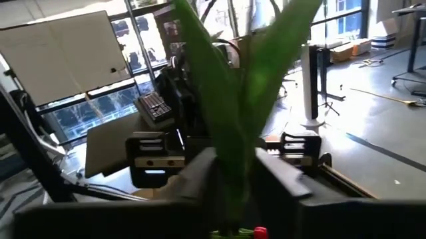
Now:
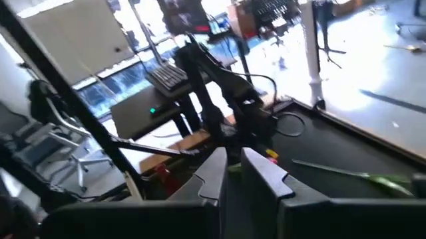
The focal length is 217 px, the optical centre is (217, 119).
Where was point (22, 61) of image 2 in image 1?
[7, 69]
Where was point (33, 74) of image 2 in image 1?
[18, 84]
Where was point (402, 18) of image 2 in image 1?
[397, 72]
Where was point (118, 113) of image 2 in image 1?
[93, 138]
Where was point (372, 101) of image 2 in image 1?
[370, 152]
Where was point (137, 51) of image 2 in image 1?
[133, 73]
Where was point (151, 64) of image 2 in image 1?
[148, 87]
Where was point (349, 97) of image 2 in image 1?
[346, 145]
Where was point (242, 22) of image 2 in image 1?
[242, 58]
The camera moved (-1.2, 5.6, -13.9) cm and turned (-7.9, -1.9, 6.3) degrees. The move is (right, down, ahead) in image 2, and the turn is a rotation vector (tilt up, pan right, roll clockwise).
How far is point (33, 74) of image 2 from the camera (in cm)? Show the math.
In image 1: (18, 84)
Lens distortion: small
Without the rotation = (18, 84) rotated by (7.9, 1.9, -6.3) degrees = (22, 76)
Parallax in x = 22 - 33 = -11 px
Pixels from centre = 22 - 217 = -195 px
Depth = (focal length × move right - pixels from centre × move ahead) / parallax = (217 × (-1.2) - (-195) × (-13.9)) / (-11) = (-260.4 - 2710.5) / (-11) = -2970.9 / (-11) = 270.1 cm
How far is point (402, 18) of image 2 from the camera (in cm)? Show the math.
In image 1: (397, 72)
Lens distortion: small
Without the rotation = (397, 72) rotated by (7.9, 1.9, -6.3) degrees = (410, 16)
Parallax in x = 410 - 402 = 8 px, too small to triangulate
Estimated depth ≈ 334.1 cm
